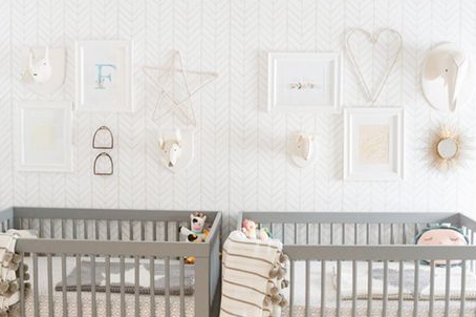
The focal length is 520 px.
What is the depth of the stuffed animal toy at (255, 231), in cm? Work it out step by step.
Edge pixels: (240, 226), (270, 236)
True size ≈ 16.0 cm
Size in the image = sqrt((270 - 240)^2 + (236 - 226)^2) = 32 px
Depth = focal length * true size / size in the image = 520 * 16.0 / 32 = 260.0 cm
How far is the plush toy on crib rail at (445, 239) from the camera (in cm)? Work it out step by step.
Edge pixels: (415, 241), (468, 241)
True size ≈ 29.8 cm
Size in the image = 468 - 415 = 53 px
Depth = focal length * true size / size in the image = 520 * 29.8 / 53 = 292.4 cm
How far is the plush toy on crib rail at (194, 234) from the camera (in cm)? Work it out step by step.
Edge pixels: (206, 215), (183, 261)
True size ≈ 29.1 cm
Size in the image = sqrt((206 - 183)^2 + (261 - 215)^2) = 51 px
Depth = focal length * true size / size in the image = 520 * 29.1 / 51 = 296.7 cm
